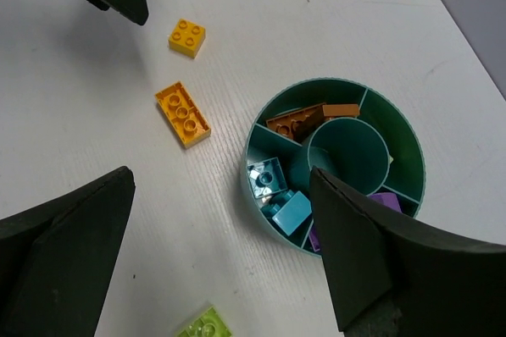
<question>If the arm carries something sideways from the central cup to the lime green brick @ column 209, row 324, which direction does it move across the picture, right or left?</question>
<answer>Left</answer>
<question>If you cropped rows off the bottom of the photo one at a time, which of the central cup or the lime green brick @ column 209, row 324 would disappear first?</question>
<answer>The lime green brick</answer>
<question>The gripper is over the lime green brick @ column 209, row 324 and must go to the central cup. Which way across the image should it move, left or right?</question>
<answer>Right</answer>
